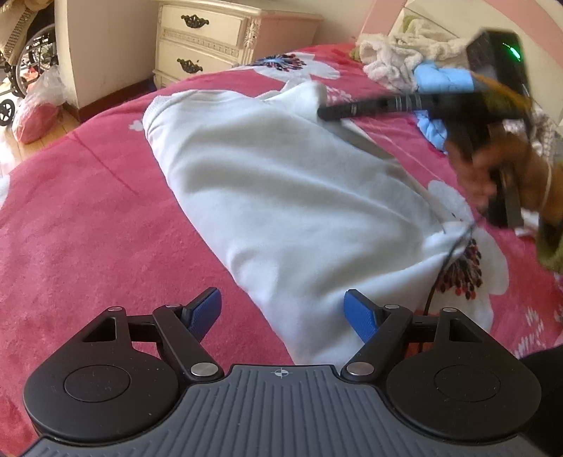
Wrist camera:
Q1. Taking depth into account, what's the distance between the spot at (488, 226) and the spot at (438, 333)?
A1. Around 39.0 centimetres.

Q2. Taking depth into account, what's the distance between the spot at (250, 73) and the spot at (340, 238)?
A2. Around 36.1 centimetres.

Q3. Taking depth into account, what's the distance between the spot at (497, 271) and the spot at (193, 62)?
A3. Around 107.9 centimetres.

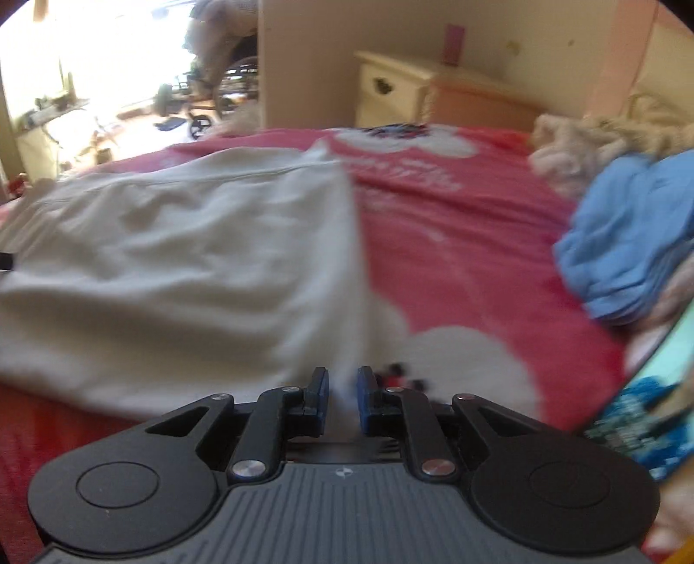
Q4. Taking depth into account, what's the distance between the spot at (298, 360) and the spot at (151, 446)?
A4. Around 11.9 centimetres.

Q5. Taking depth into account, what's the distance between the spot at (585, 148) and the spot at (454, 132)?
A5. Around 21.9 centimetres.

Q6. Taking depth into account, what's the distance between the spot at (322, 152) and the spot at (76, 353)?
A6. Around 30.0 centimetres.

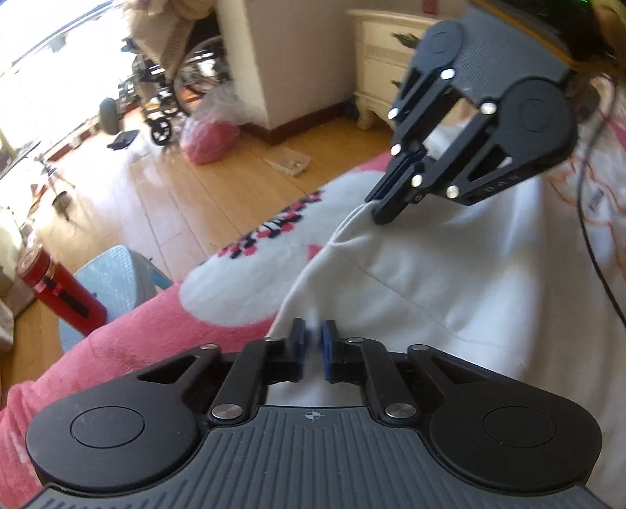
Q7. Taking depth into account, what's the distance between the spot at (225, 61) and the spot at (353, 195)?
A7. Around 128.5 centimetres.

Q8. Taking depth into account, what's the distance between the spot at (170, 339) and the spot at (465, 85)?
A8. Around 23.2 centimetres.

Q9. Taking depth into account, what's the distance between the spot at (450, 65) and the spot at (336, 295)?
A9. Around 15.7 centimetres.

